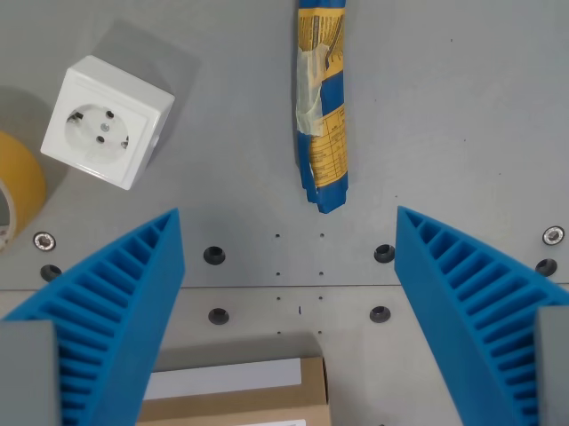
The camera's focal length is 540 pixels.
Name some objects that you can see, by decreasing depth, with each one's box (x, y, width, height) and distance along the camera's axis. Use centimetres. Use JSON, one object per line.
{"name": "cardboard box", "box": [137, 358, 194, 68], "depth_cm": 42.8}
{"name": "yellow tape roll", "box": [0, 131, 46, 121], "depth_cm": 37.8}
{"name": "blue and yellow packet", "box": [298, 0, 51, 213], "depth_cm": 36.7}
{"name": "white power socket", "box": [41, 56, 133, 133], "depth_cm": 35.7}

